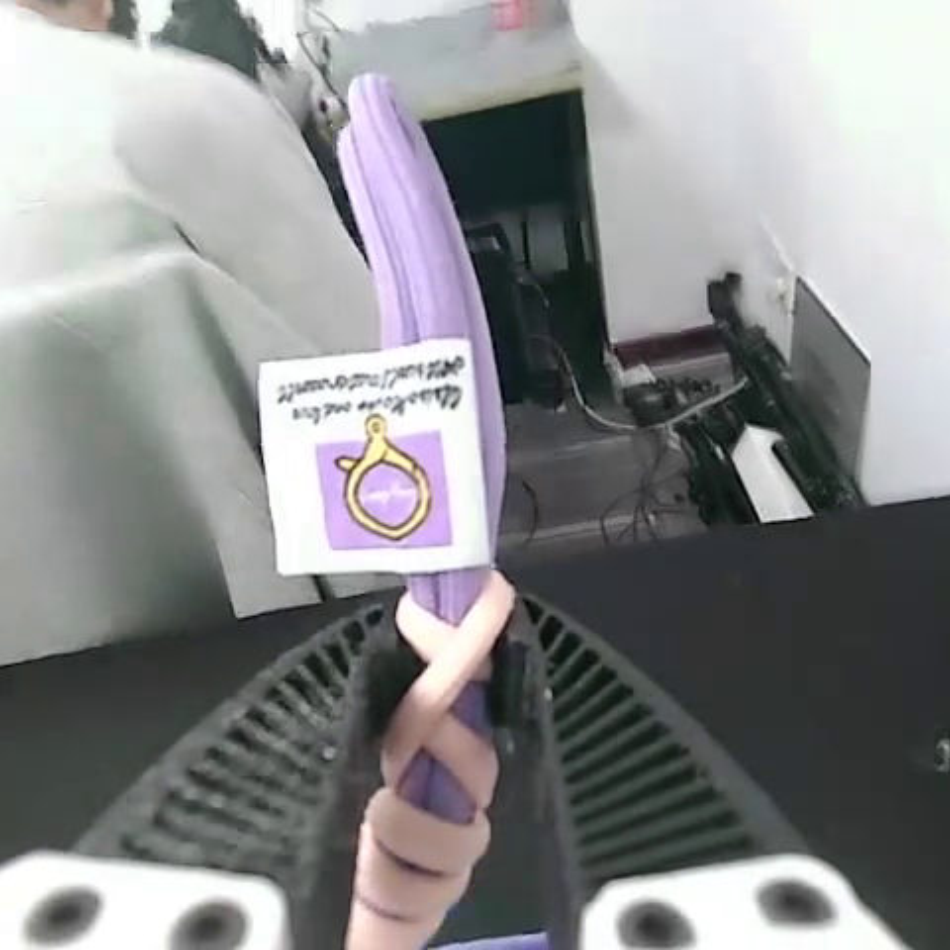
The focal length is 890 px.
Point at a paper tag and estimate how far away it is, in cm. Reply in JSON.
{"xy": [371, 434], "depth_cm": 12.4}
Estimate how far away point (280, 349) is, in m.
0.633
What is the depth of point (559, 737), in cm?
10.3
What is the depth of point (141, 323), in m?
0.575
